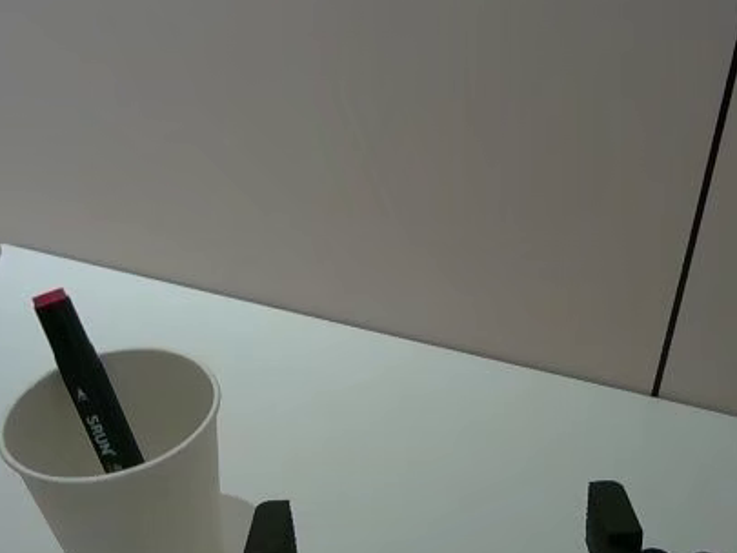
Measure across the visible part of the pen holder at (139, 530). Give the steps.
Actual size ≈ 7.7 cm
Edge pixels: (52, 532), (215, 432)
Apparent size = √((215 - 52)² + (532 - 432)²) = 191 px
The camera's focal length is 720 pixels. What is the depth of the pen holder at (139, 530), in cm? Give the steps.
Depth = focal length · actual size / apparent size = 720 · 7.7 / 191 = 29.0 cm
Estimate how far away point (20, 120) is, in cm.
57.3
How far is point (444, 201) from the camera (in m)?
0.477
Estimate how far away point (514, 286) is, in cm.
49.1
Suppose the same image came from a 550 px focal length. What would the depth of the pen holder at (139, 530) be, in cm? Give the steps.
Depth = focal length · actual size / apparent size = 550 · 7.7 / 191 = 22.2 cm
